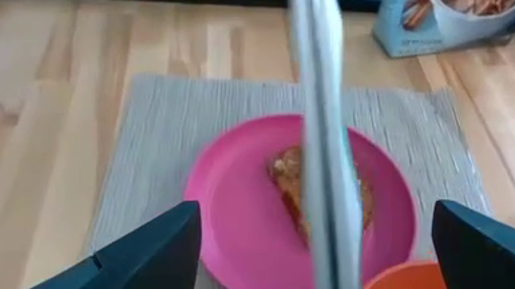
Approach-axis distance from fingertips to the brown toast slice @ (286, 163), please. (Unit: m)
That'd be 0.272 m.
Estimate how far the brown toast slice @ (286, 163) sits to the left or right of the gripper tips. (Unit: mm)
Probably 11 mm to the left.
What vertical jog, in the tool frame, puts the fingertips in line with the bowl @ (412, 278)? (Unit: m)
Move 0.135 m down.
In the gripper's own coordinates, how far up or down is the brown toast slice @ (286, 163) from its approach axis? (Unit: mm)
Shift 95 mm down.
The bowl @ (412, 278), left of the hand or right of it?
Right, I think.
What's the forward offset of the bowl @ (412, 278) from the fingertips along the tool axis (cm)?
Still 15.7 cm.
